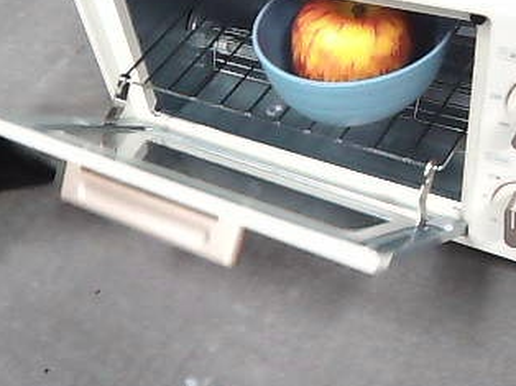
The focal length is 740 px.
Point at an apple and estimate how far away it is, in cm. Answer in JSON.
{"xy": [345, 40], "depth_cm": 43.9}
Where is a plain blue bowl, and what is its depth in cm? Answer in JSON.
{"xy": [352, 102], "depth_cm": 44.2}
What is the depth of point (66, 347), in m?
0.539
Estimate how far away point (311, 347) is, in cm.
49.7
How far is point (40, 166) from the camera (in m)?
0.623
